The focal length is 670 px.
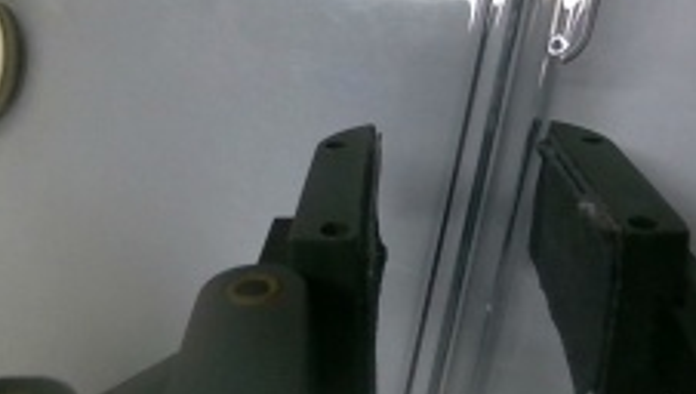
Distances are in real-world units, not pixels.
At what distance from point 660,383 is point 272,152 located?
83mm

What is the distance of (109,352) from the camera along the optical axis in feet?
0.515

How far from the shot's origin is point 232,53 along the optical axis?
13.7 cm

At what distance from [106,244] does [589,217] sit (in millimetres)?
118

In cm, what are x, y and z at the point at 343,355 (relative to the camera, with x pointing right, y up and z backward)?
(0.0, -1.8, -7.6)

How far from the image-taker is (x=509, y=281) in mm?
110

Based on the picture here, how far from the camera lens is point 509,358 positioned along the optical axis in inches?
4.37

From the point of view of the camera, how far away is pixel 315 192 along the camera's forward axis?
0.261 feet

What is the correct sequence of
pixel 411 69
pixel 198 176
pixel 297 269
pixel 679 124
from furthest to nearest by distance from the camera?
1. pixel 198 176
2. pixel 411 69
3. pixel 679 124
4. pixel 297 269

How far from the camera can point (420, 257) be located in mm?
118

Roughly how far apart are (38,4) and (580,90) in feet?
0.437

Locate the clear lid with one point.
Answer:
[214, 4]

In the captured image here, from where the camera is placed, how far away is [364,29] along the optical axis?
0.122 m

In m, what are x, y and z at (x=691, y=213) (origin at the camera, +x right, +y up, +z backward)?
(0.051, -0.003, -0.096)

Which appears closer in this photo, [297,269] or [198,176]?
[297,269]

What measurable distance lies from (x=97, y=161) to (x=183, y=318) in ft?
0.150

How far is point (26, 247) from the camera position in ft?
0.562

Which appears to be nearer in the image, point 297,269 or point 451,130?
point 297,269
